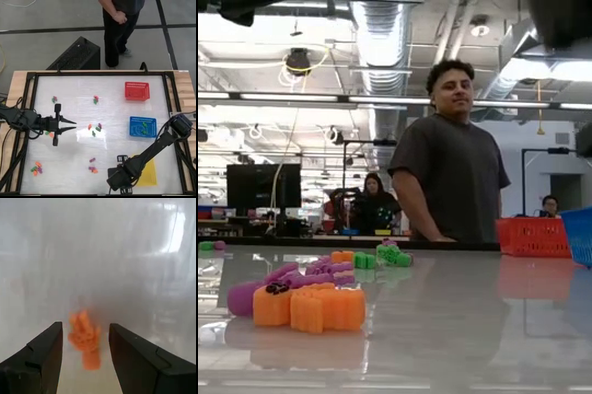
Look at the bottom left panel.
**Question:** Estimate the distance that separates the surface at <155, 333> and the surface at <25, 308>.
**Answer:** Approximately 7 cm.

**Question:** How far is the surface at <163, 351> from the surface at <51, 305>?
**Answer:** Approximately 6 cm.

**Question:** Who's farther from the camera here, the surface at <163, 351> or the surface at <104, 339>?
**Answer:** The surface at <104, 339>.

